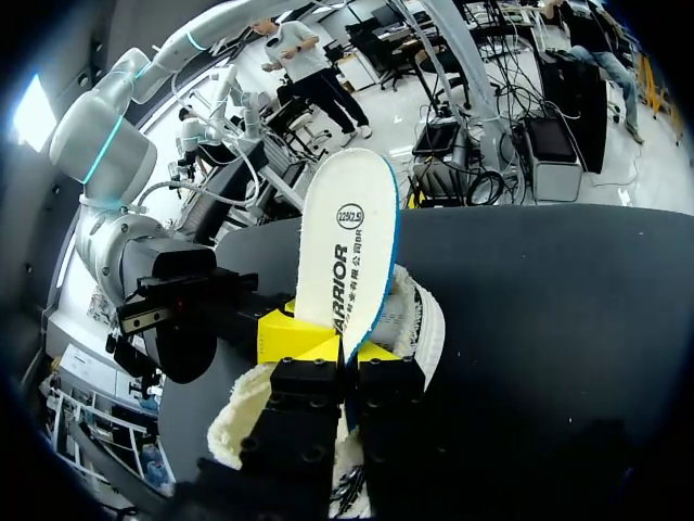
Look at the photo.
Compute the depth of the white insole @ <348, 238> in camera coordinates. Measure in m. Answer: 0.113
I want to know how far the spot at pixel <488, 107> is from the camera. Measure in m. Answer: 0.644
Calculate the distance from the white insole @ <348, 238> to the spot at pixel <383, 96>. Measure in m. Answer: 3.321
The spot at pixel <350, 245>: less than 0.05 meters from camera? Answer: no
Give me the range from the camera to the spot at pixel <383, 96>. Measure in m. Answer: 2.575
